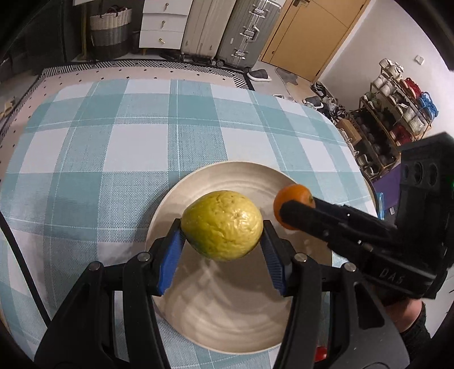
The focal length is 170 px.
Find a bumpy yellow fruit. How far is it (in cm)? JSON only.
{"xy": [222, 226], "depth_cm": 9.2}
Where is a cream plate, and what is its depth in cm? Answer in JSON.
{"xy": [244, 182], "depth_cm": 18.9}
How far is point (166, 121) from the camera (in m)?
0.216
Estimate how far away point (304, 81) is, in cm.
186.3
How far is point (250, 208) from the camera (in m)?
0.103
